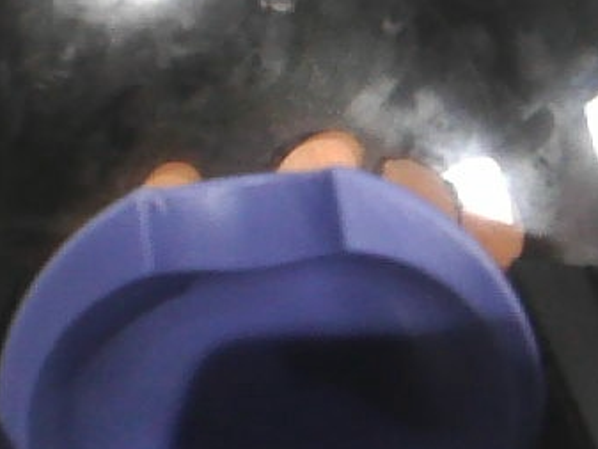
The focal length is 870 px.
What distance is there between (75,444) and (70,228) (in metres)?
0.11

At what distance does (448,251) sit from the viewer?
0.09 metres

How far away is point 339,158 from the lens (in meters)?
0.20

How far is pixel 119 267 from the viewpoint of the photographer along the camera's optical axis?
84 millimetres

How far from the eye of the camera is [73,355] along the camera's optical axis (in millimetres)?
89

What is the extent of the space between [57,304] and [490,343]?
0.141 ft

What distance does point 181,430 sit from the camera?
94 millimetres

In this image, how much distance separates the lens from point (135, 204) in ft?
0.28

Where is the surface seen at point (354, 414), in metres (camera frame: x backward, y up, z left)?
(-0.095, -0.020, -0.006)

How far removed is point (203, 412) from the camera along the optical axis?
94 millimetres

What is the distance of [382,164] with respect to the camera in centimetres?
20.0

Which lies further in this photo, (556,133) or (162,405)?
(556,133)

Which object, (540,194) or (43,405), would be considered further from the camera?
(540,194)

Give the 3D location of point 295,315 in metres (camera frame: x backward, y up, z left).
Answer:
(-0.091, -0.009, 0.000)

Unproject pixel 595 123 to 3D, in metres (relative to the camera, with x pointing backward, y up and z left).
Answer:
(-0.172, 0.020, -0.058)

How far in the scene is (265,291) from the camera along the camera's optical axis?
9.0 cm

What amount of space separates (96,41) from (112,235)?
0.10 meters

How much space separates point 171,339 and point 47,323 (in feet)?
0.04

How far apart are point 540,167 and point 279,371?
0.11 metres

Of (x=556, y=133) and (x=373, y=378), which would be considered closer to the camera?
(x=373, y=378)
